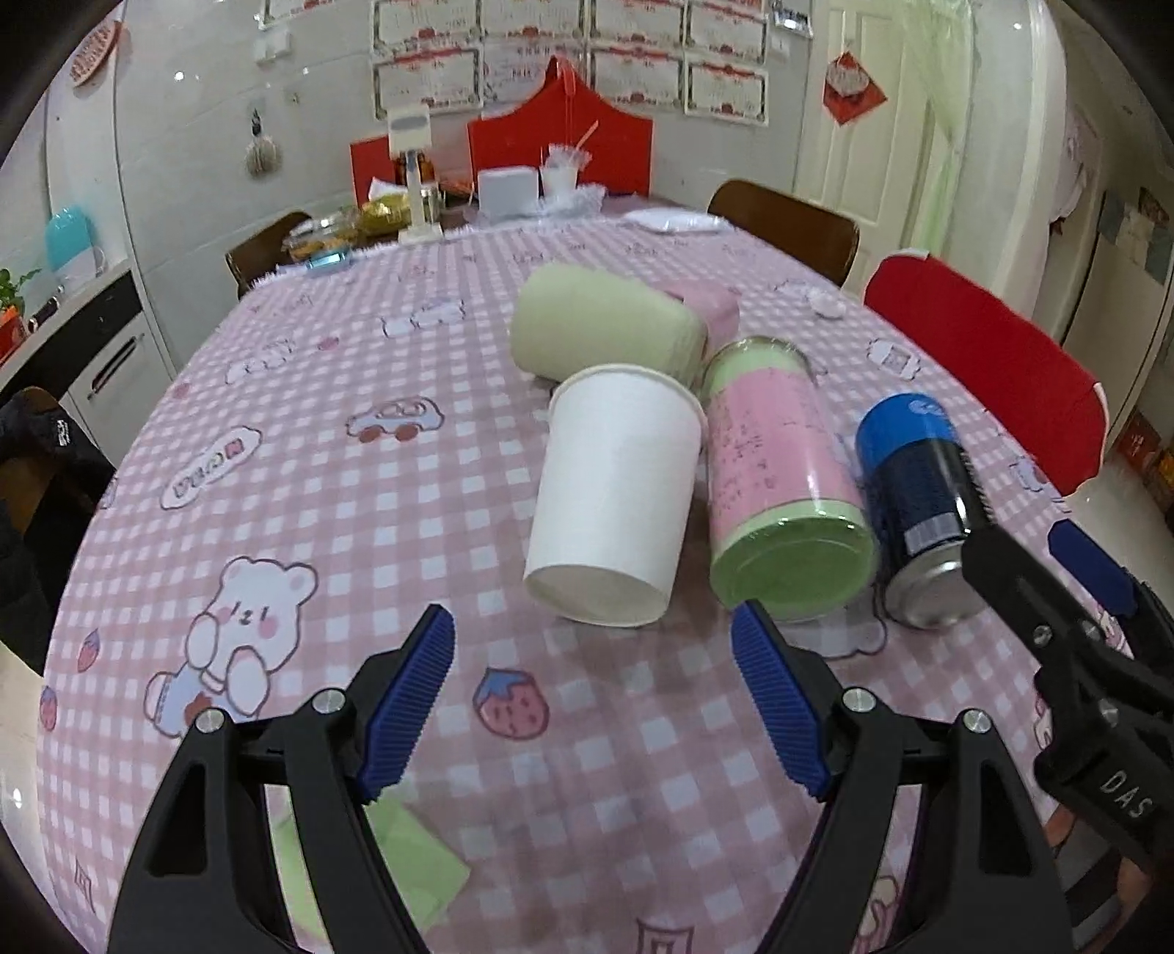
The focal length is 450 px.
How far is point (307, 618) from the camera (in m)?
0.172
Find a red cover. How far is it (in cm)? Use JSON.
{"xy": [564, 107], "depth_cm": 70.7}
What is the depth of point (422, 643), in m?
0.096
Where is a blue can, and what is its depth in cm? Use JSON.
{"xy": [923, 494], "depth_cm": 15.7}
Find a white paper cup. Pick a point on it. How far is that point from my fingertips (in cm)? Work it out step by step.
Where the fingertips would meet: pixel (589, 608), depth ≈ 13.1 cm
White paper cup: pixel (625, 428), depth ≈ 16.8 cm
Forward = object depth − fingertip depth = 16.8 − 13.1 = 3.7 cm
Right of the fingertips ≈ 1.3 cm
Down from the fingertips ≈ -5.8 cm
Total distance = √(forward² + right² + down²) = √(3.7² + 1.3² + (-5.8)²) = 7.0 cm
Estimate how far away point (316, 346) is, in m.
0.353
